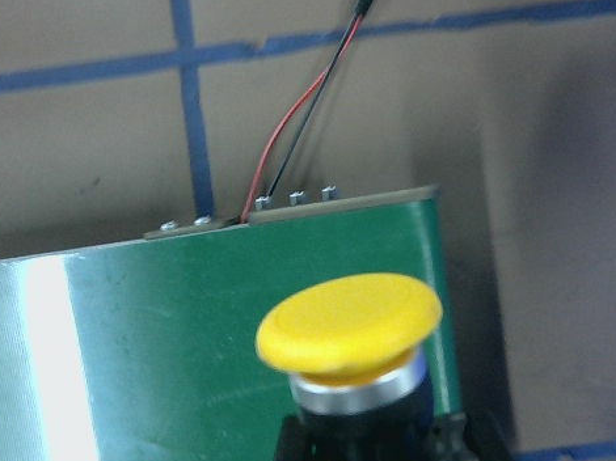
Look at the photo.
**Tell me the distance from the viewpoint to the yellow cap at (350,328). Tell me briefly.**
In this image, the depth of the yellow cap at (350,328) is roughly 14.0 cm.

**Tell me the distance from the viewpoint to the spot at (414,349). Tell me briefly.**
In this image, the depth of the spot at (414,349) is roughly 14.2 cm.

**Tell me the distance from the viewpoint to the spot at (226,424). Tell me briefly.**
In this image, the depth of the spot at (226,424) is roughly 26.7 cm.

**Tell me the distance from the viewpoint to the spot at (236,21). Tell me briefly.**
In this image, the depth of the spot at (236,21) is roughly 31.8 cm.

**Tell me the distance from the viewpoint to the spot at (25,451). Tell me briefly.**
In this image, the depth of the spot at (25,451) is roughly 27.0 cm.

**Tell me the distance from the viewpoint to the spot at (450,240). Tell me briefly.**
In this image, the depth of the spot at (450,240) is roughly 32.3 cm.

